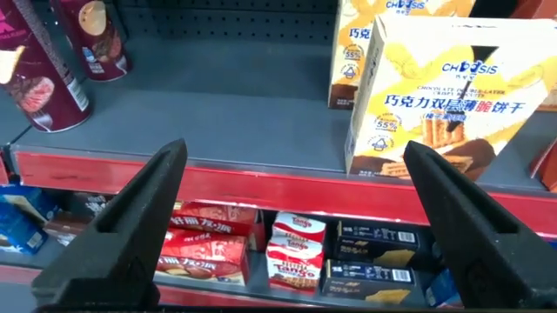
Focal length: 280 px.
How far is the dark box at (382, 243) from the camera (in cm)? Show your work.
Physical size ≈ 20.8 cm
Edges: (336, 238), (431, 249)
Size in pixels = √((431 - 336)² + (249 - 238)²) = 96 px
Distance from the camera = focal length × physical size / size in pixels = 280 × 20.8 / 96 = 60.7 cm
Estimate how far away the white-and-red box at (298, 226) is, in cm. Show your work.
Physical size ≈ 9.9 cm
Edges: (274, 223), (324, 231)
Size in pixels = √((324 - 274)² + (231 - 223)²) = 51 px
Distance from the camera = focal length × physical size / size in pixels = 280 × 9.9 / 51 = 54.4 cm
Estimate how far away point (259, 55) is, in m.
0.46
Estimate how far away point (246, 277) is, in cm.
60.1
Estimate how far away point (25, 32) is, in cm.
27.8
